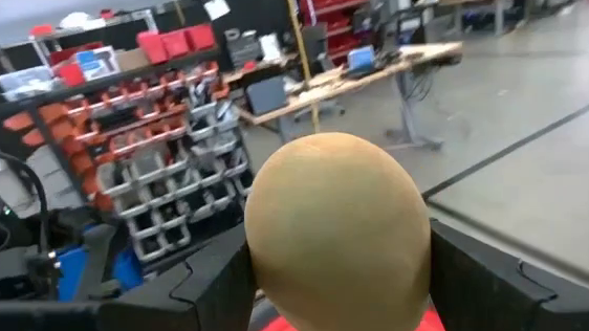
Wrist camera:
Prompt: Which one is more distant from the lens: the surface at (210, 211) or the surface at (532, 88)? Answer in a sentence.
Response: Of the two, the surface at (210, 211) and the surface at (532, 88), the farther is the surface at (532, 88).

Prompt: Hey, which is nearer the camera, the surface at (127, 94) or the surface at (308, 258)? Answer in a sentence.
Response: Looking at the surface at (127, 94) and the surface at (308, 258), what sits nearer the lens is the surface at (308, 258).

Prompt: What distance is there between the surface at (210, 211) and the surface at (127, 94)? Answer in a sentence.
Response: The 3D distance between the surface at (210, 211) and the surface at (127, 94) comes to 0.87 m.

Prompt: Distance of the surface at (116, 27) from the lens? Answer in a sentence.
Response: The depth of the surface at (116, 27) is 4.14 m.

